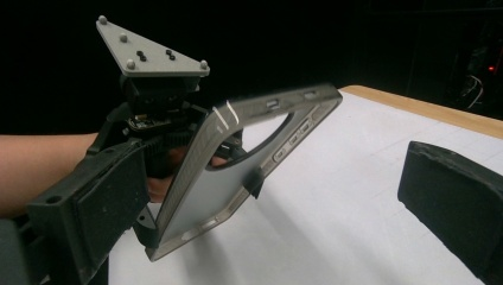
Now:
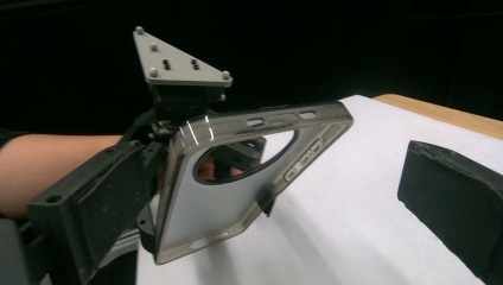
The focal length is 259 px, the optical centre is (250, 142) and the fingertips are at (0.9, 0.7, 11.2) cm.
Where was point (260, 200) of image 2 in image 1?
[247, 184]
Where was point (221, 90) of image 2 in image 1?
[197, 81]
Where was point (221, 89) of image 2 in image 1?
[197, 79]
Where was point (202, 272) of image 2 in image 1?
[189, 266]
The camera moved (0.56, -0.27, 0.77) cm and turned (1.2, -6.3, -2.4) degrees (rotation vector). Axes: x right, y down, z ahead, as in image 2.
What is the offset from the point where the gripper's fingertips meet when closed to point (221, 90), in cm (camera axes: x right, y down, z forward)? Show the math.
Match in image 1: (197, 81)
Lens distortion: small
Corrected for the turn = (197, 81) rotated by (-1.2, 6.3, 2.4) degrees = (229, 86)
Shift in x = 229 - 221 = 8 px, too small to triangulate
Depth by eye ≈ 21.3 cm
Right of the camera = (x - centre x) × depth / focal length = (221 - 250) × 21.3 / 259 = -2.4 cm
Down from the camera = (y - centre y) × depth / focal length = (90 - 142) × 21.3 / 259 = -4.3 cm
Offset = (right, down, depth) - fingertips = (-2.4, -4.3, 21.3) - (0.9, 0.7, 11.2) = (-3.3, -5.0, 10.1) cm
Is that point where the fingertips would close? no
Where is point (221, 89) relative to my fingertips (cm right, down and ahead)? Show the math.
Match in image 1: (197, 79)
Lens distortion: small
Corrected for the turn = (197, 79) rotated by (-1.2, 6.3, 2.4) degrees = (229, 84)
Shift in x = 229 - 221 = 8 px, too small to triangulate
Depth by eye ≈ 21.2 cm
Right of the camera = (x - centre x) × depth / focal length = (221 - 250) × 21.2 / 259 = -2.4 cm
Down from the camera = (y - centre y) × depth / focal length = (89 - 142) × 21.2 / 259 = -4.3 cm
Offset = (right, down, depth) - fingertips = (-2.4, -4.3, 21.2) - (0.9, 0.7, 11.2) = (-3.3, -5.0, 10.0) cm
Is that point where the fingertips would close? no
